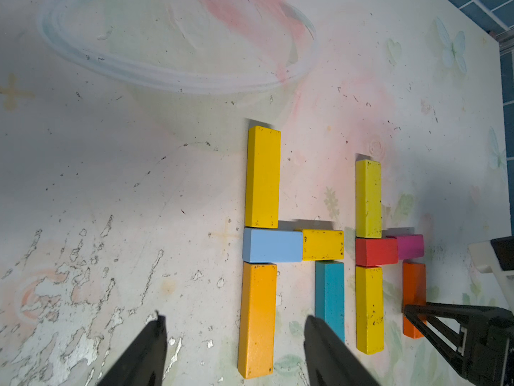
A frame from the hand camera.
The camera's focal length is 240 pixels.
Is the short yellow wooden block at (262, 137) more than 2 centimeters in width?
yes
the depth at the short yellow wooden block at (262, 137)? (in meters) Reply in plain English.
The short yellow wooden block at (262, 137) sits 0.229 meters from the camera.
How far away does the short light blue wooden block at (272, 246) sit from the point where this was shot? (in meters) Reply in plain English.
The short light blue wooden block at (272, 246) sits 0.225 meters from the camera.
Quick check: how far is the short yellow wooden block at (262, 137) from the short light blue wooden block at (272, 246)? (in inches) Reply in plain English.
The real-world distance between the short yellow wooden block at (262, 137) and the short light blue wooden block at (272, 246) is approximately 3.8 inches.
